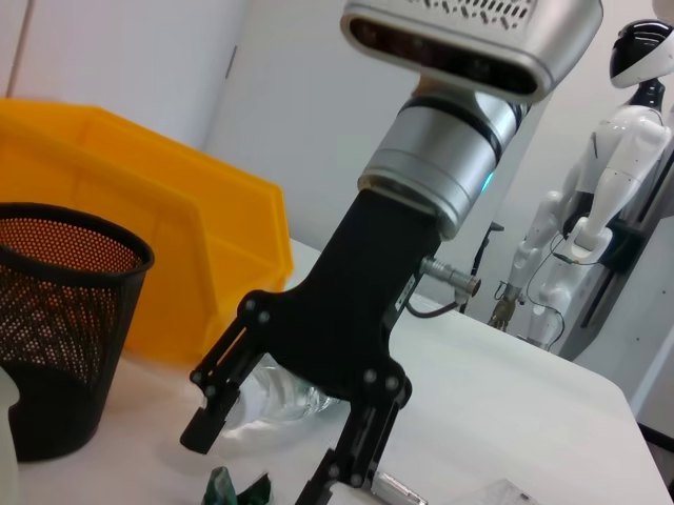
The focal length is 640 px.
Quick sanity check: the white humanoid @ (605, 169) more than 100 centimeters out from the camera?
Yes.
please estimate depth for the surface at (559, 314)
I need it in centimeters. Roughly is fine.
Estimated at 179 centimeters.
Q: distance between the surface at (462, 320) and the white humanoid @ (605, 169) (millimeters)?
About 1218 millimeters, straight-line.
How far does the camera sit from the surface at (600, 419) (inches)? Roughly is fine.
I'd estimate 25 inches.
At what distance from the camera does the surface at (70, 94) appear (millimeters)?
Estimated at 557 millimeters.
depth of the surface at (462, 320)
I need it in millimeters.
The camera is 781 millimeters from the surface at (462, 320).
